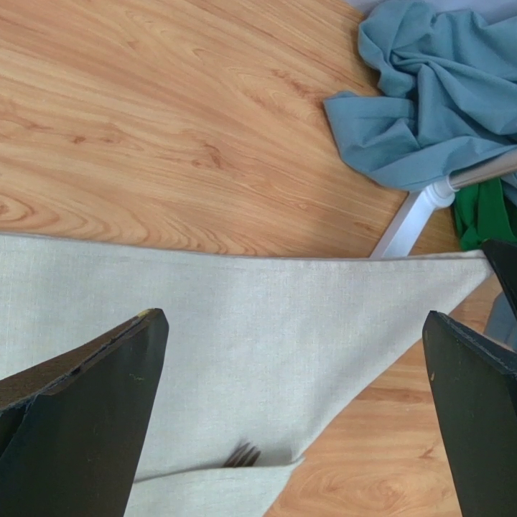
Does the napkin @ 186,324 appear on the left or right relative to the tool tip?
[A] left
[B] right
A
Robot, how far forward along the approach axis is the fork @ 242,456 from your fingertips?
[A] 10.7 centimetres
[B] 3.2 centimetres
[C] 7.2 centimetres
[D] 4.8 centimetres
D
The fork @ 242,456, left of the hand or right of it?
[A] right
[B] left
B
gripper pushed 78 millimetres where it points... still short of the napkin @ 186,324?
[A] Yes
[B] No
A
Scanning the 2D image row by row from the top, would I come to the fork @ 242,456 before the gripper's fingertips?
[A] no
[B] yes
A
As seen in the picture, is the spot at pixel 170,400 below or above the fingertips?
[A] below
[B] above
A
